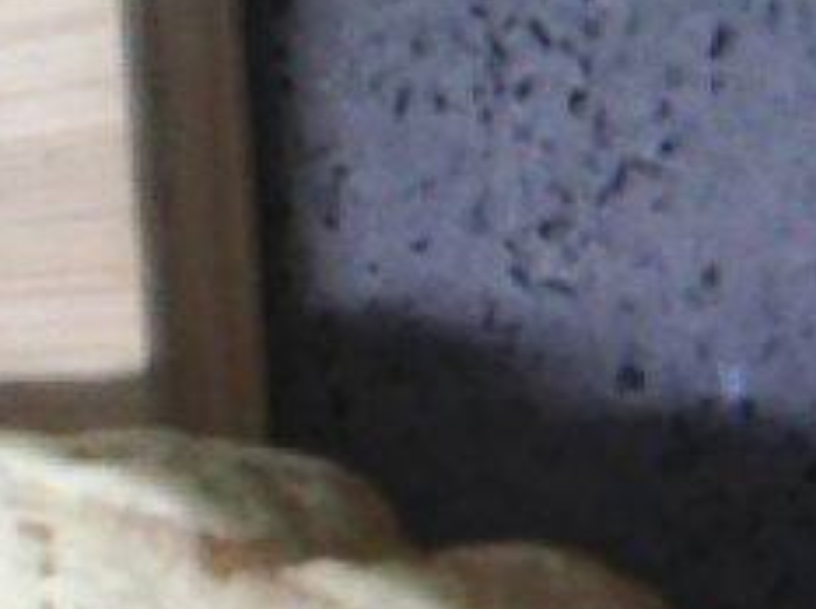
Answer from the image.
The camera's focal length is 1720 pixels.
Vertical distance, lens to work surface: 13 cm.
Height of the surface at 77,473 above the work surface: 3 cm.
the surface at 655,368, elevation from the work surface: 0 cm.
